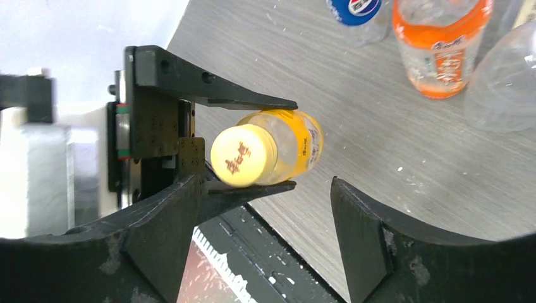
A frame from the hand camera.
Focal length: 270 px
Question: To approach the orange-drink bottle at x=438, y=25 from its side facing toward the gripper, should you come in from the left or right, in the camera's view?
Answer: left

Question: Suppose the yellow cap at x=244, y=148 is centered in the frame; which way should the camera turn to center the orange-drink bottle at x=438, y=25 instead, right or left?
Answer: right

